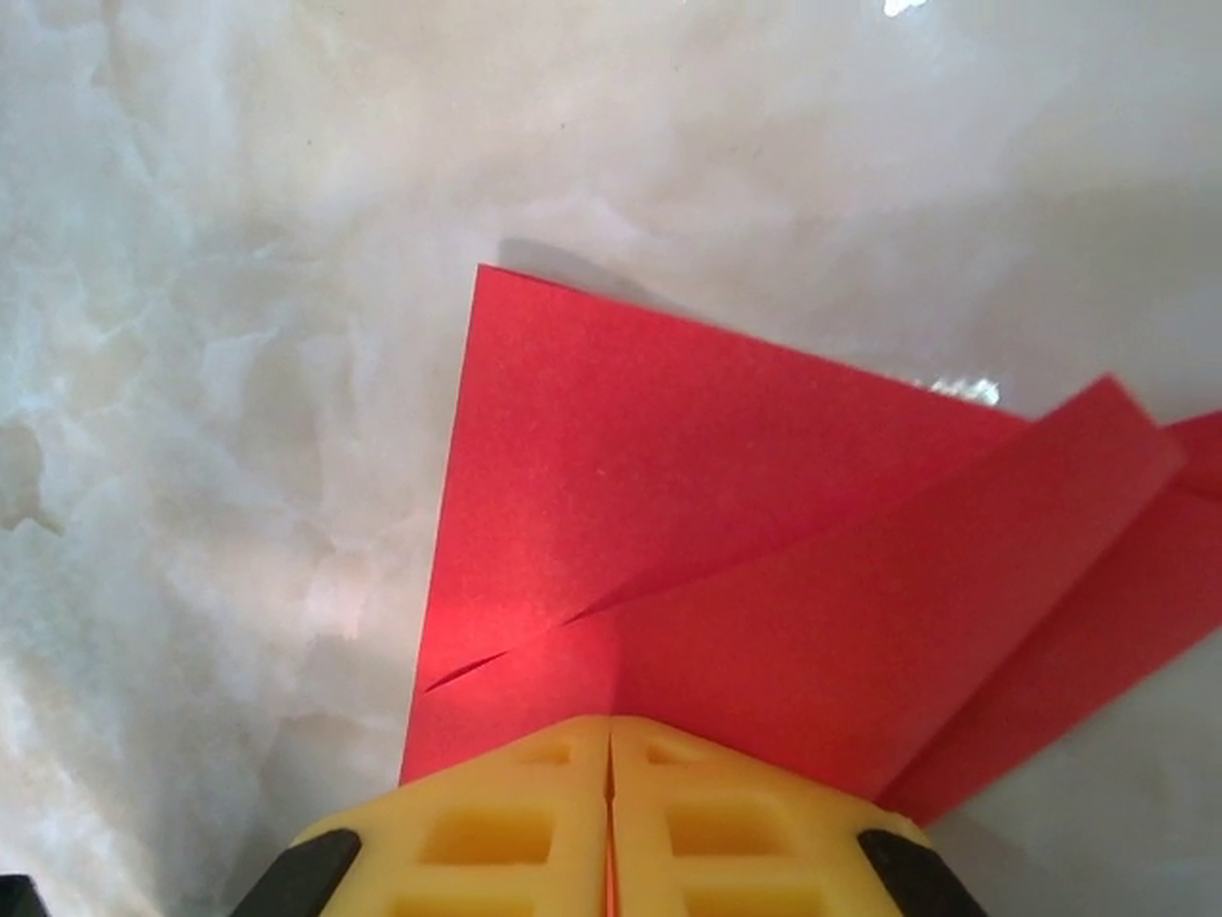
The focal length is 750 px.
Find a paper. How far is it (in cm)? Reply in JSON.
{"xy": [778, 553], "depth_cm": 7.7}
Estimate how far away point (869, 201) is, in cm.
7.0
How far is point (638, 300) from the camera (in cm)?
8.4
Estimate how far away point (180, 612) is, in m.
0.14
